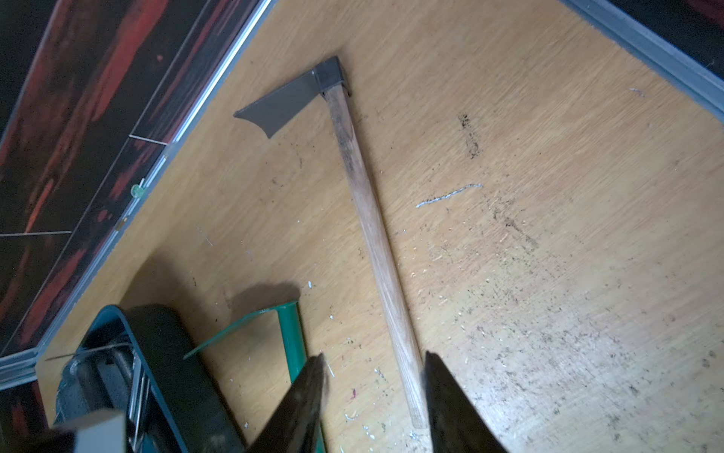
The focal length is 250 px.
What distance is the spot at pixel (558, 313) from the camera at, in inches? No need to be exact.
8 inches
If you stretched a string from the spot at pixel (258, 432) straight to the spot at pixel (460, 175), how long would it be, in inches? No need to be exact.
15 inches
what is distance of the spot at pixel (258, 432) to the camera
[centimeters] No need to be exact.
33 centimeters
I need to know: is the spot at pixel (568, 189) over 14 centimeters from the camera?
Yes
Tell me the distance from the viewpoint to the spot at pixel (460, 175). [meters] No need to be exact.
0.25 meters
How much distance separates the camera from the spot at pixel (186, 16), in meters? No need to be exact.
0.34 meters
